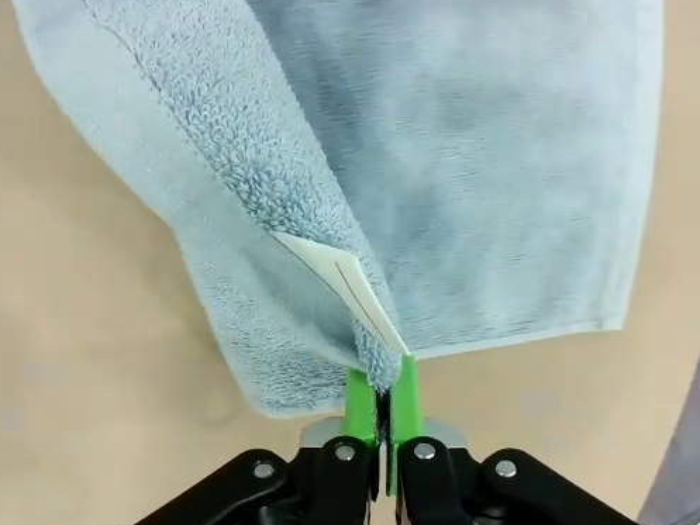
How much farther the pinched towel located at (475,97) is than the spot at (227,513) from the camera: 11 centimetres.
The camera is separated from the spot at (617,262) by 24 centimetres.
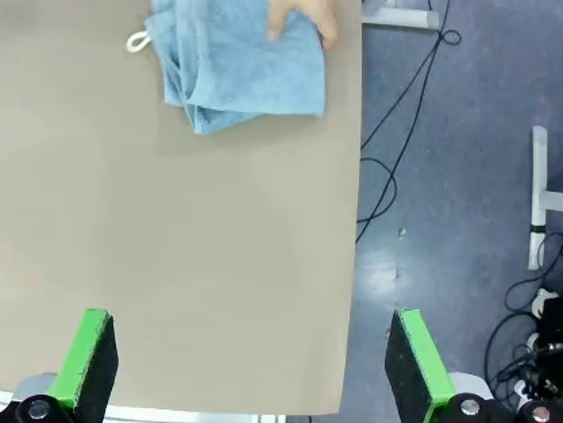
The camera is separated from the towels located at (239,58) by 59 centimetres.
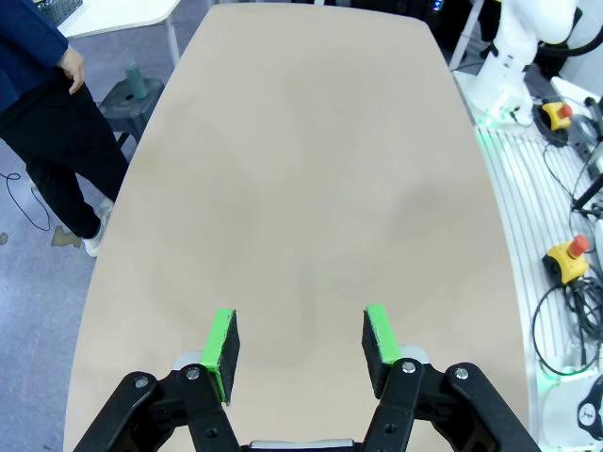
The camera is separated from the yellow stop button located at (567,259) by 54 centimetres.
